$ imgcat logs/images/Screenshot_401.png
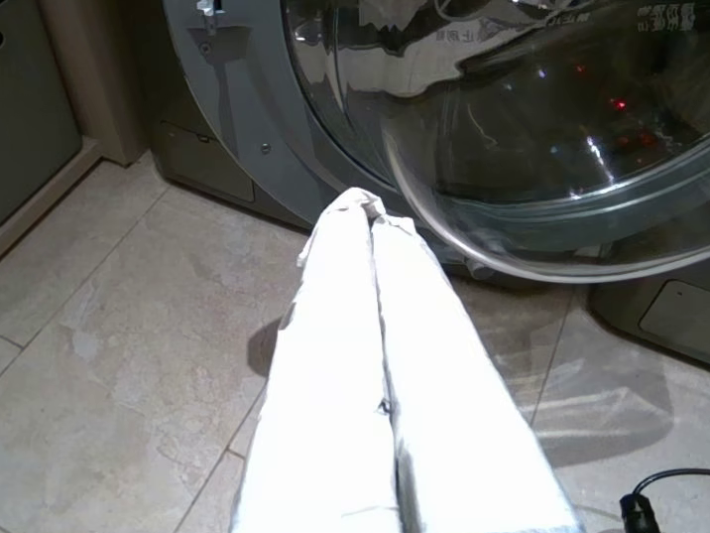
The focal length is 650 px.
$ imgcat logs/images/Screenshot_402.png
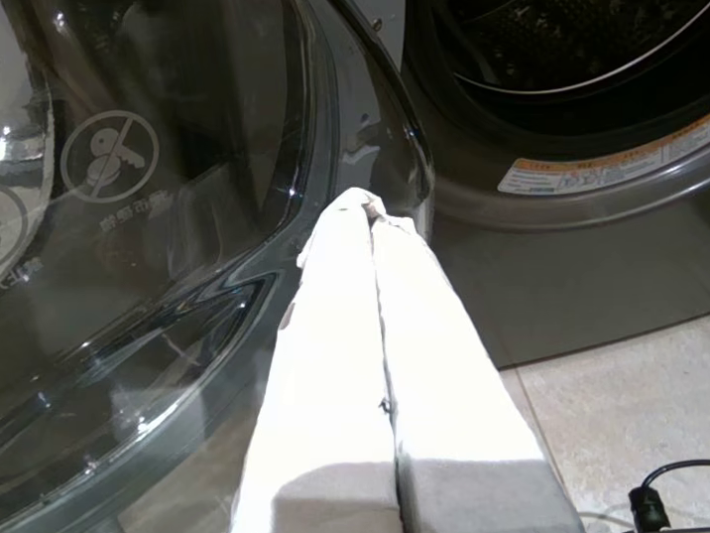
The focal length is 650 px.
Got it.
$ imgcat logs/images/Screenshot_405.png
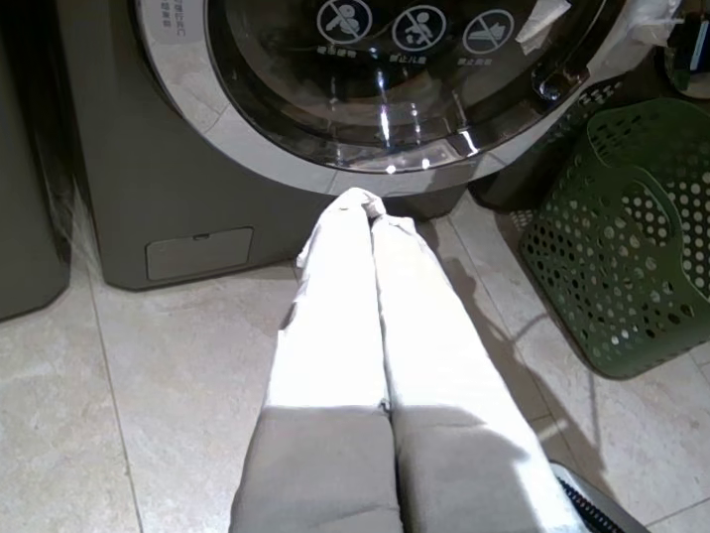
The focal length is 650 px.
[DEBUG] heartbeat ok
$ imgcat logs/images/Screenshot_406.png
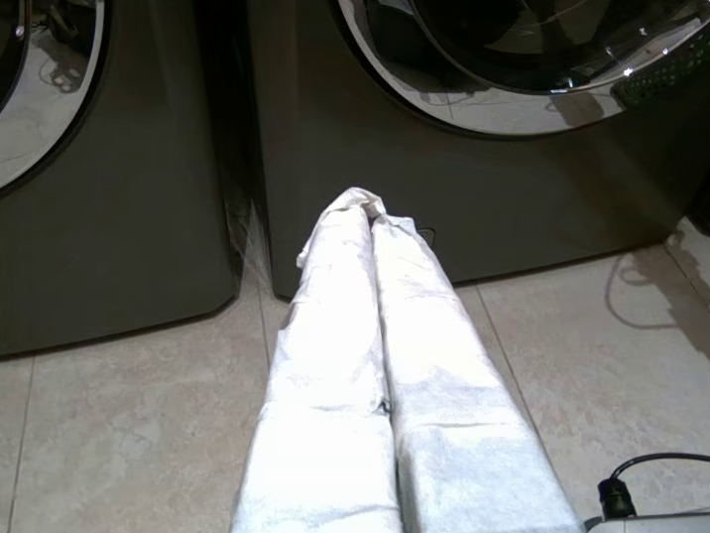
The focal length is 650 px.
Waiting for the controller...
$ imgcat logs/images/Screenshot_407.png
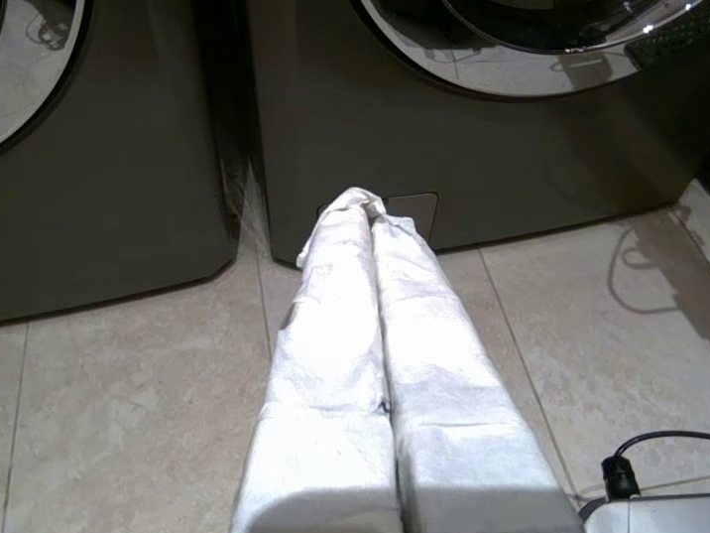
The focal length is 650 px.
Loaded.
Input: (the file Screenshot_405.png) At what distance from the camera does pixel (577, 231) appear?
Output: Somewhere near 111.3 cm.
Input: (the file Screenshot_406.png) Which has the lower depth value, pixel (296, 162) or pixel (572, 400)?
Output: Pixel (296, 162), I think.
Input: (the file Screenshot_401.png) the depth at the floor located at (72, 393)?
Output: Its depth is about 90.7 cm.
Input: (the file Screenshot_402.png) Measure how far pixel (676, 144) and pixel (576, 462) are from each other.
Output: Just about 41.5 cm.
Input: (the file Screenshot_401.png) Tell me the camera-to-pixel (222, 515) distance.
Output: Estimated at 80.0 cm.
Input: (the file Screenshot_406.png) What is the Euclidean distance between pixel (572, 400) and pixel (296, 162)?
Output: Somewhere around 51.6 cm.
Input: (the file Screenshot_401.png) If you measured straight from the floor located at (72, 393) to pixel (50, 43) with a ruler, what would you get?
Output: The distance is about 55.8 cm.
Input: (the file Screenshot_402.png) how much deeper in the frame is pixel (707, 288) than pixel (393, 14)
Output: Looks like 50.9 cm.
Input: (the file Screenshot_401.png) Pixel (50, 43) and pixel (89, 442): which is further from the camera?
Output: Pixel (50, 43) is further.
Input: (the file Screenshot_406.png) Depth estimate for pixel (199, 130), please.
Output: About 75.8 cm.
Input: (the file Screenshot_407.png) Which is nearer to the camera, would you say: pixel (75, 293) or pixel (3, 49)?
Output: It looks like pixel (3, 49) is nearer.
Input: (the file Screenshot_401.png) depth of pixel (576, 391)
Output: Looks like 93.1 cm.
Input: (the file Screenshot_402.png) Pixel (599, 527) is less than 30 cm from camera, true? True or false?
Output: false
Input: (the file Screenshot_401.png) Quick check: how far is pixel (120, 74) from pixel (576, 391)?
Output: Roughly 87.0 cm.
